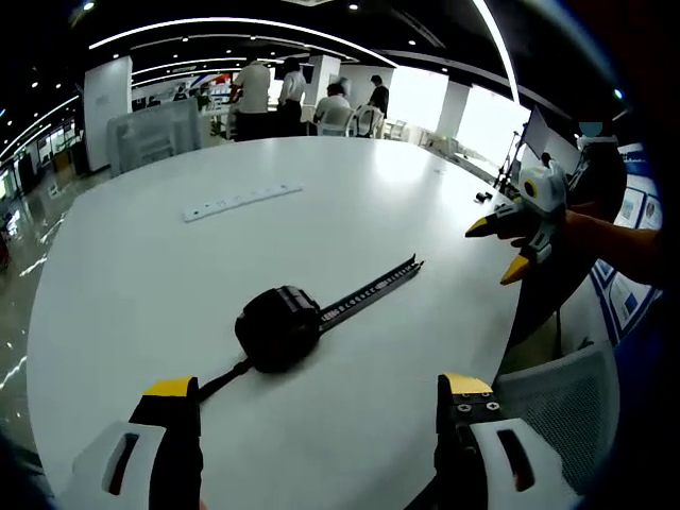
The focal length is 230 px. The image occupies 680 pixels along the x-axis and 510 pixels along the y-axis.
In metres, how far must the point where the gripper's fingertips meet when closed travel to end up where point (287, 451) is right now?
0.13

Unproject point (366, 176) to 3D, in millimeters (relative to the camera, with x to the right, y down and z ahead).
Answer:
(128, -293, 679)

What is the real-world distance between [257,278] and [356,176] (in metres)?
0.50

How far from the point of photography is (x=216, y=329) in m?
0.24

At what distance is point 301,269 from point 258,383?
0.583 ft

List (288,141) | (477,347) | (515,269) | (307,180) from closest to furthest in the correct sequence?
(515,269), (477,347), (307,180), (288,141)

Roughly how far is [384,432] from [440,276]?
11.44 inches

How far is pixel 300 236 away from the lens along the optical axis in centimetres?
39.5

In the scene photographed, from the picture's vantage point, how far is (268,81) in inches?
81.02

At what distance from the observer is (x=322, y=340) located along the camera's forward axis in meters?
0.26

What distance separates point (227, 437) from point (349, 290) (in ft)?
0.80

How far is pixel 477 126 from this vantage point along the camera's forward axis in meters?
3.17

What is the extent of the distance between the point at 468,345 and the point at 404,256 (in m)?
0.20

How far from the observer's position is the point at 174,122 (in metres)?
0.68

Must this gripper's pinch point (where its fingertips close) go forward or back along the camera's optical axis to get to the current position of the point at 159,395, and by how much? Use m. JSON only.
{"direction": "back", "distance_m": 0.052}

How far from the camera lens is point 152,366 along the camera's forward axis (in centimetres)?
18.8

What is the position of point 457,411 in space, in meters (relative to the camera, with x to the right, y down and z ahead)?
(0.053, 0.058, 0.067)

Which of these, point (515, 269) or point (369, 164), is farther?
point (369, 164)

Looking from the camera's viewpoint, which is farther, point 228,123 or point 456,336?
point 228,123

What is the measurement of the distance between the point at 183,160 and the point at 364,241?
0.71m

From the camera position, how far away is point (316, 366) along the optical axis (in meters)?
0.23

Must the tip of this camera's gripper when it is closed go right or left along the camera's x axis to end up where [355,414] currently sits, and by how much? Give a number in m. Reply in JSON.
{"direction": "right", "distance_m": 0.027}

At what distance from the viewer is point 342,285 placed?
32.7cm

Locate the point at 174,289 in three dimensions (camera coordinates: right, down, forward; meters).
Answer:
(-0.214, 0.030, 0.269)

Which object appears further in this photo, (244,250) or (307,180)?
(307,180)

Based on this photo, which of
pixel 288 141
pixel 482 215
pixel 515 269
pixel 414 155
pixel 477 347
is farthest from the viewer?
pixel 414 155

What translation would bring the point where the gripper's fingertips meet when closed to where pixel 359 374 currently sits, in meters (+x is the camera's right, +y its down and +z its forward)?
(0.034, 0.061, 0.118)
